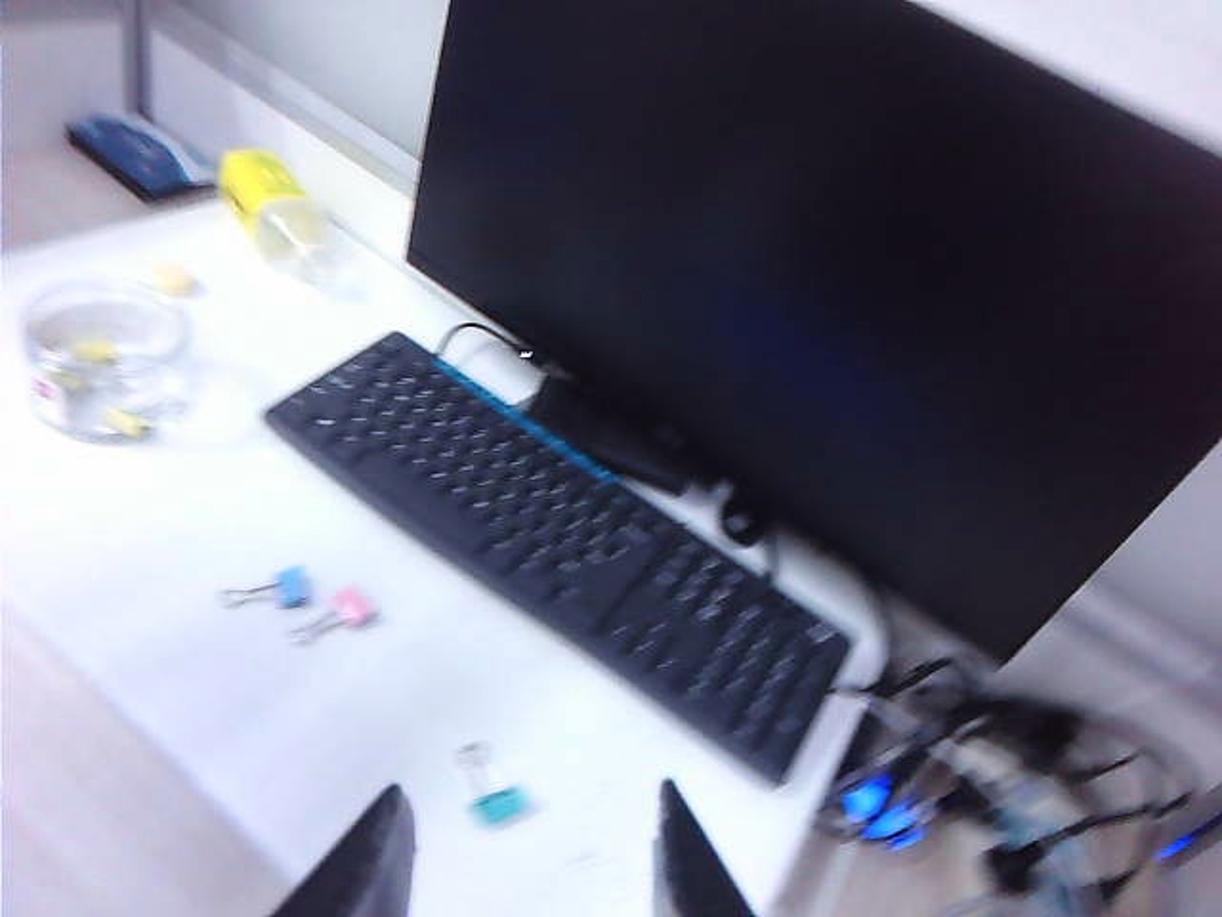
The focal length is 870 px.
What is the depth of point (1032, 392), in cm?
48.7
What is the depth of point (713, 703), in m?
0.56
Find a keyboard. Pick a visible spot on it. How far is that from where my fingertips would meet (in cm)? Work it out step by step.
Where the fingertips would meet: at (540, 793), depth ≈ 9.6 cm
Keyboard: at (451, 463), depth ≈ 63.9 cm
Forward = object depth − fingertip depth = 63.9 − 9.6 = 54.3 cm
Right of the fingertips ≈ -11.7 cm
Down from the fingertips ≈ -3.1 cm
Distance = √(forward² + right² + down²) = √(54.3² + (-11.7)² + (-3.1)²) = 55.6 cm
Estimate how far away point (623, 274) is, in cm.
60.5
